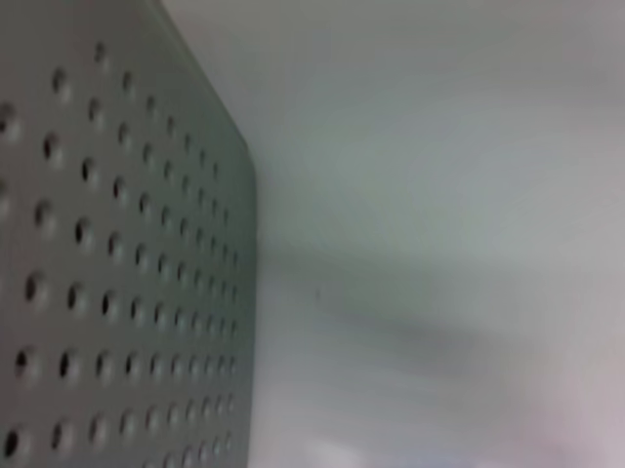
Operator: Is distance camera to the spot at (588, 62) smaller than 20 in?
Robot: Yes.
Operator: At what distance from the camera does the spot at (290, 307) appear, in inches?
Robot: ~8.2 in.
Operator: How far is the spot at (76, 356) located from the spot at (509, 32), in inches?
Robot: ~7.4 in.
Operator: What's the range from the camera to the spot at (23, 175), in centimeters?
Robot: ~7.9 cm.
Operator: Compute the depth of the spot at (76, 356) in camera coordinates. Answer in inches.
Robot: ~3.6 in.
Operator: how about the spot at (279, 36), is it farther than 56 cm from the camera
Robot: No.
